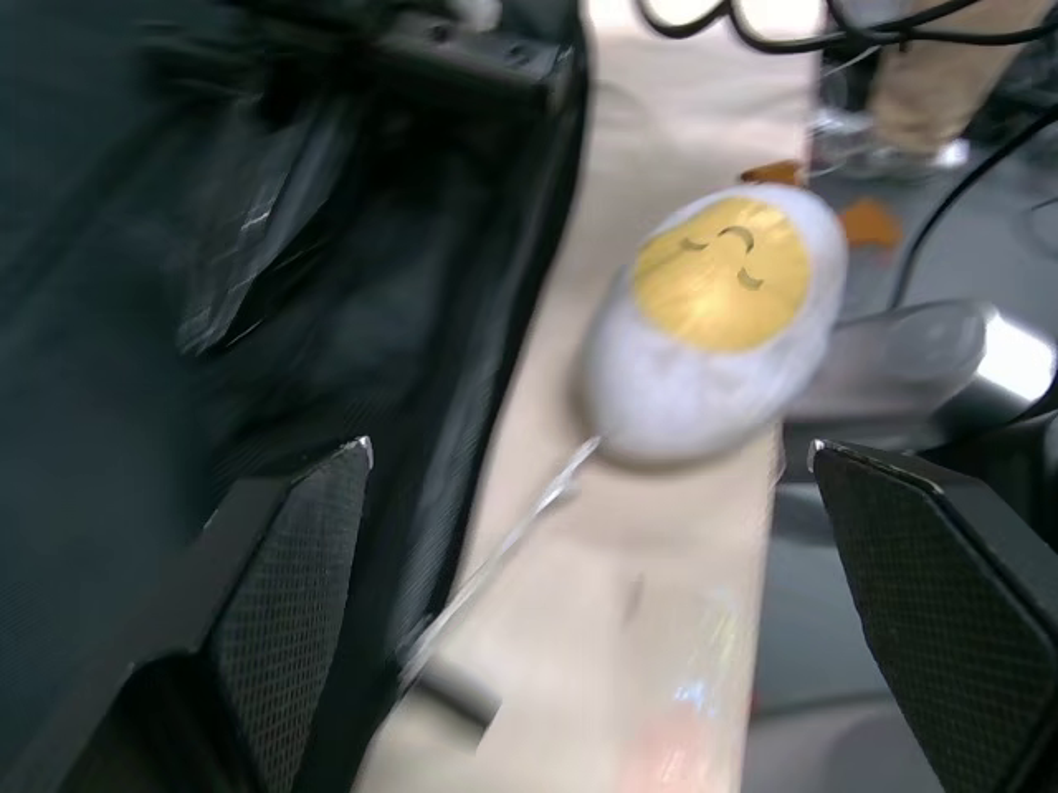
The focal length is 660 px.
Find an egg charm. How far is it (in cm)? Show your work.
Location: (711, 331)
Edge pixels: (635, 262), (796, 394)
Size in pixels = √((796 − 635)² + (394 − 262)²) = 208 px
True size ≈ 5.9 cm
Depth = focal length × true size / size in pixels = 660 × 5.9 / 208 = 18.7 cm
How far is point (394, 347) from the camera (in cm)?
18.2
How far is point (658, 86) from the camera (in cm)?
26.3
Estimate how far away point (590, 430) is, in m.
0.195
